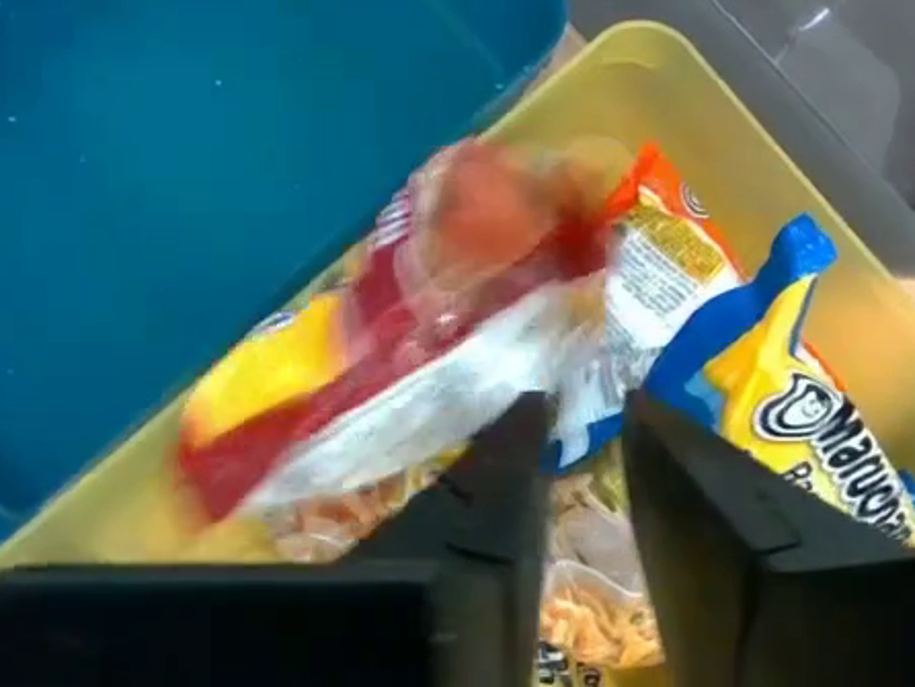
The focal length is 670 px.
(1) Tell me whether the packet at x=733, y=378 is left or right of the end effector.
Solution: right
